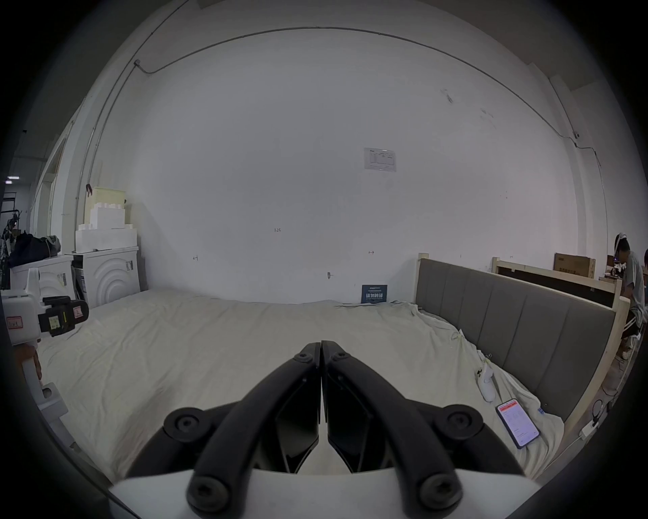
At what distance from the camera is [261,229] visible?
118.6 cm

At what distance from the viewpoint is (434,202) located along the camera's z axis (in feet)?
3.897

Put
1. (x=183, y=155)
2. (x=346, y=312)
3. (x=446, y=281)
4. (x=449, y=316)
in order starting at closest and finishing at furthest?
(x=449, y=316), (x=446, y=281), (x=346, y=312), (x=183, y=155)

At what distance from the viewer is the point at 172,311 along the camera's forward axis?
2.691 feet

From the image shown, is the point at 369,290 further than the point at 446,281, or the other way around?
the point at 369,290

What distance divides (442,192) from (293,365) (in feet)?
4.954

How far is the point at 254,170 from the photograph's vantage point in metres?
1.138

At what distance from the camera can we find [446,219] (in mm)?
1202

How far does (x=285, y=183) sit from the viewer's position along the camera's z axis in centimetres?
115.6

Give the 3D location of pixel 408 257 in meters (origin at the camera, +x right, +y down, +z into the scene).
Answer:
(0.573, -0.018, 1.227)

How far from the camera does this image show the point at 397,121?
1113 mm

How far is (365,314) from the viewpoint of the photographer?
99.9 cm

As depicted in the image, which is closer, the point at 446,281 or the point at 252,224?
the point at 446,281

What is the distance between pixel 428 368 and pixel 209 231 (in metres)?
1.430

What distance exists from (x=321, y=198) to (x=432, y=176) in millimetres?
829

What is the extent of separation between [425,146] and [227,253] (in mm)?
1615

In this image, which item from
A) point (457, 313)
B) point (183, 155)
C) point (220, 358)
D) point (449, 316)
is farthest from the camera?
point (183, 155)

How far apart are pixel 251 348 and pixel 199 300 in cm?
70.5

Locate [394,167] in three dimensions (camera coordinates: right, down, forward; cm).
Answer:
(47.2, -62.7, 115.8)

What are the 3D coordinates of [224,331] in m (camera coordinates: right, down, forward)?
(-0.429, 0.306, 0.719)

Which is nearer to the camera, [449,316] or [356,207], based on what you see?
[449,316]

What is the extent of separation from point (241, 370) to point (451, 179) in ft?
5.538

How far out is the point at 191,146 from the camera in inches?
42.85
